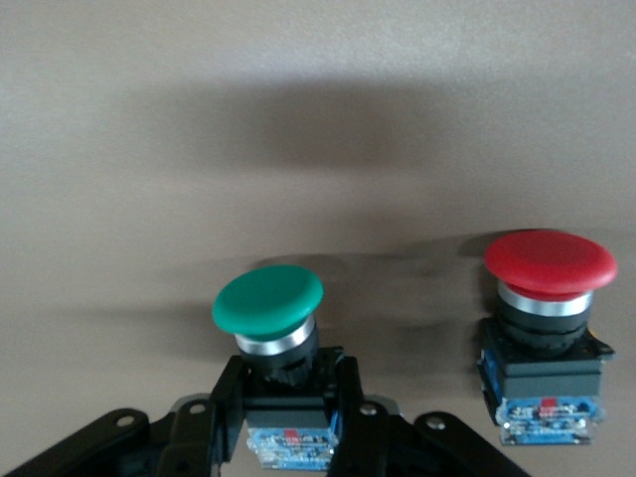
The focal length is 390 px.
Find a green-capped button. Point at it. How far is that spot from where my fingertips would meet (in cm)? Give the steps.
Where the fingertips would meet: pixel (295, 380), depth ≈ 16.4 cm
Green-capped button: pixel (263, 303), depth ≈ 12.8 cm
Forward = object depth − fingertip depth = 12.8 − 16.4 = -3.6 cm
Right of the fingertips ≈ -0.8 cm
Down from the fingertips ≈ -3.9 cm
Distance = √(forward² + right² + down²) = √((-3.6)² + (-0.8)² + (-3.9)²) = 5.4 cm
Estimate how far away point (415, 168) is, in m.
0.143
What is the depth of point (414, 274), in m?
0.158
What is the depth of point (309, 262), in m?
0.161
